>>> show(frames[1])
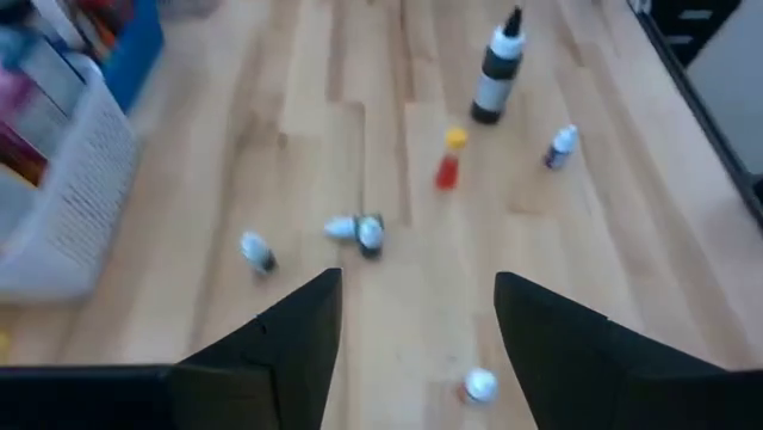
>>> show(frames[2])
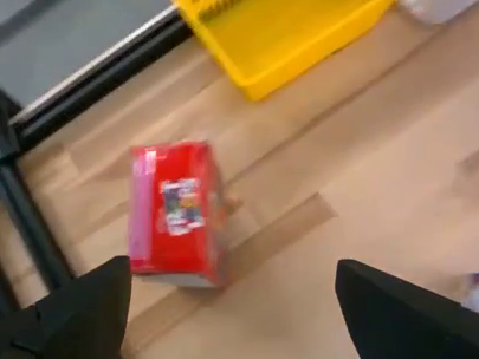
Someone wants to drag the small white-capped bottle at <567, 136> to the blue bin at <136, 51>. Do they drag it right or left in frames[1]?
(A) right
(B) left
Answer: B
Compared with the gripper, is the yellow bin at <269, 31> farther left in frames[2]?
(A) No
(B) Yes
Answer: A
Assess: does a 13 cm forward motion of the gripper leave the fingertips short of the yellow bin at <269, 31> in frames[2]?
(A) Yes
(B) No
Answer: A
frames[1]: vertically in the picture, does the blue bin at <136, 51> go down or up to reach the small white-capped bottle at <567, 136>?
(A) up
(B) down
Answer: B
